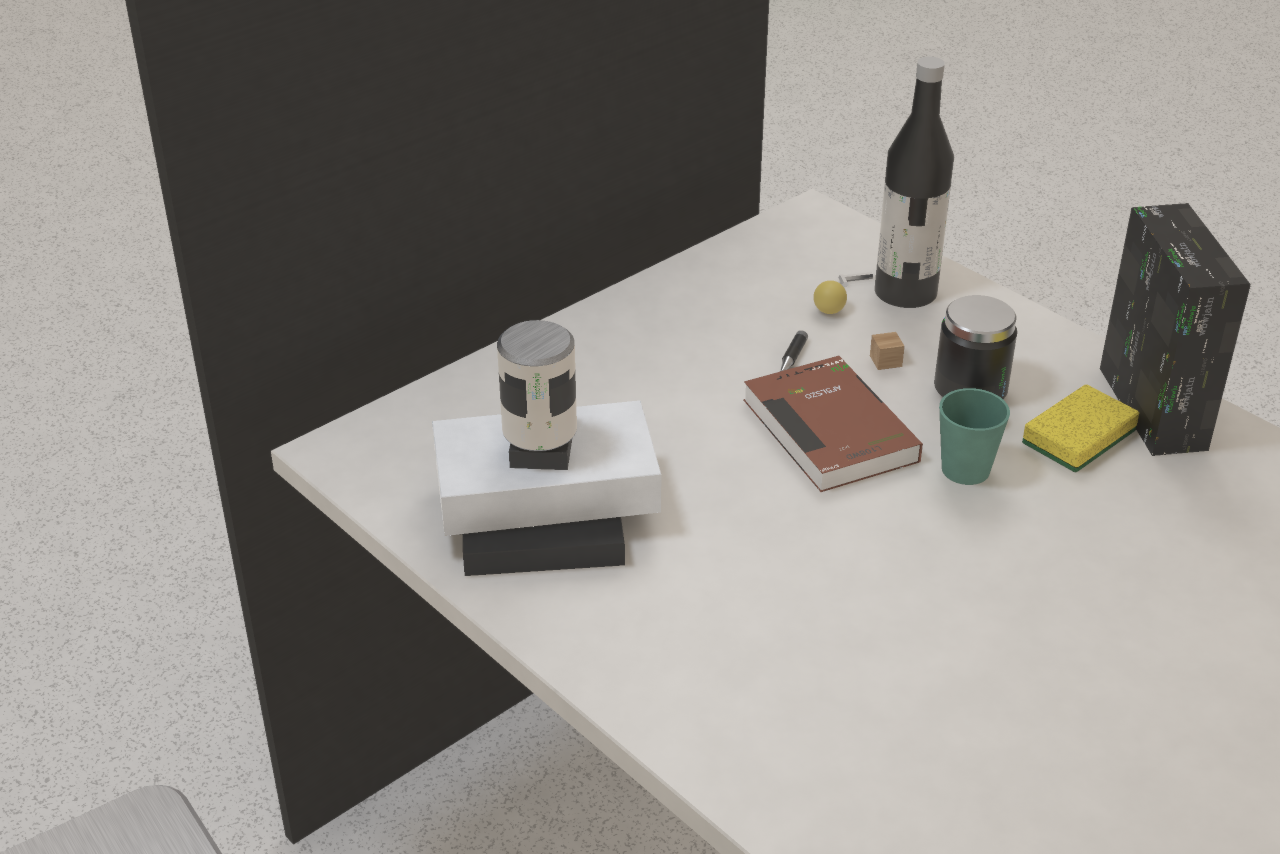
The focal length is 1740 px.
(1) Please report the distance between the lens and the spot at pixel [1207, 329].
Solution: About 1.76 m from the camera.
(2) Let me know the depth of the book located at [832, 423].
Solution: Roughly 1.86 m.
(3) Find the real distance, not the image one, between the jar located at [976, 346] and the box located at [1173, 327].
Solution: Estimated: 0.21 m.
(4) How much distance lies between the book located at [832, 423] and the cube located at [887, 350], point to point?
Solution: Looks like 0.15 m.
